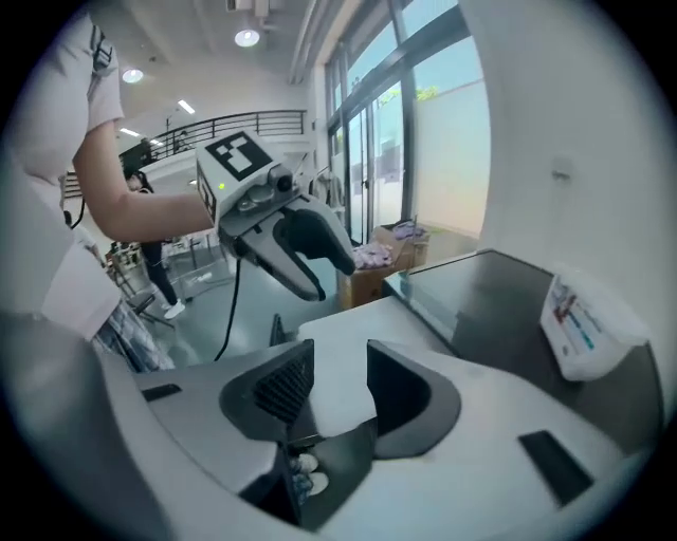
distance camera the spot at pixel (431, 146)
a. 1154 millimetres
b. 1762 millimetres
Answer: a
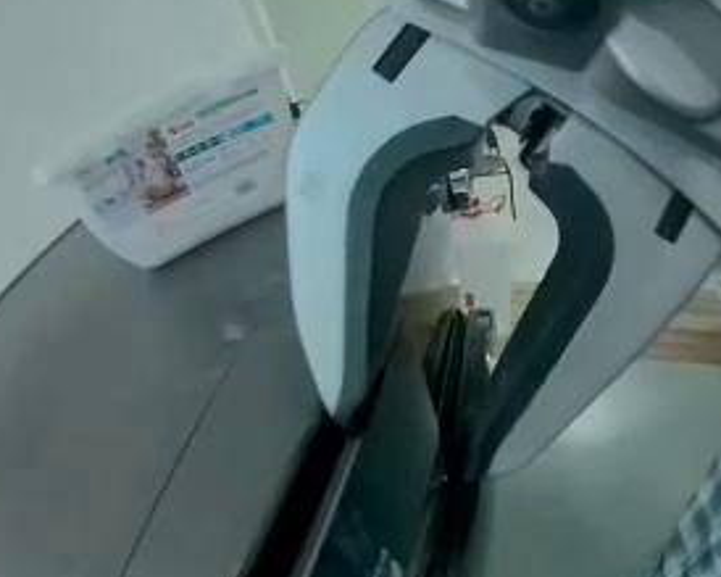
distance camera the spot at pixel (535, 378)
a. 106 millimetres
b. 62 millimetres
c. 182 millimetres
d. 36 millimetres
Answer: a
